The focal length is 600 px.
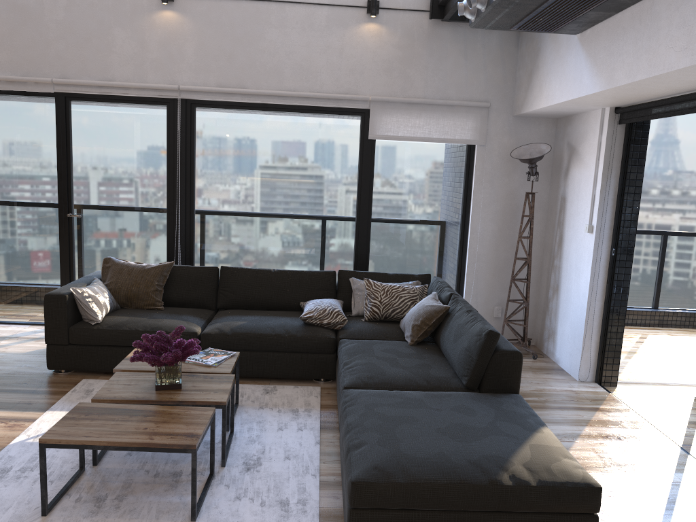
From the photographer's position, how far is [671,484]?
10.2ft

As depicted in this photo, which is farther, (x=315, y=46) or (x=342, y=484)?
(x=315, y=46)

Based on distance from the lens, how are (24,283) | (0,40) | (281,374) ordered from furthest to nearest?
(24,283) → (0,40) → (281,374)

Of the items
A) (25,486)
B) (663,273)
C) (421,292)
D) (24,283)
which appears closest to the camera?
(25,486)

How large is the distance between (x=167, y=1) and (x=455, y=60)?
243cm

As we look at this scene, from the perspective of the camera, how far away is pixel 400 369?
3.54 metres

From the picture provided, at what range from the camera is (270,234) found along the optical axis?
5430 millimetres

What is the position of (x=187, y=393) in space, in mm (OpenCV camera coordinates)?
(-816, 627, 3059)

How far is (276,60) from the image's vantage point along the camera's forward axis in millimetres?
5105

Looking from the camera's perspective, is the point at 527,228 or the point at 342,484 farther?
the point at 527,228

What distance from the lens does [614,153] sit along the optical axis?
14.3ft

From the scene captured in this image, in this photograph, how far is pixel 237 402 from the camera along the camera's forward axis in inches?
151

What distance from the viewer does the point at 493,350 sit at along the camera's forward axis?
331 centimetres

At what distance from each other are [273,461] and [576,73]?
3060mm

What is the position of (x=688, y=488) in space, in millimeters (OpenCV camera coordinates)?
(1733, 1111, 3071)

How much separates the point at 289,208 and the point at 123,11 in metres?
2.12

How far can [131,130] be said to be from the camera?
206 inches

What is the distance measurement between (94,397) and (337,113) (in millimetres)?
3264

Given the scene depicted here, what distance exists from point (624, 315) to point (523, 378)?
35.2 inches

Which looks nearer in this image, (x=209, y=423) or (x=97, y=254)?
(x=209, y=423)

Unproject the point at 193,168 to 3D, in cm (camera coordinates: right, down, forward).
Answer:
(-136, -89, 529)

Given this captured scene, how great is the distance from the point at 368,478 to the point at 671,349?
4.64 meters

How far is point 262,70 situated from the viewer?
5115mm
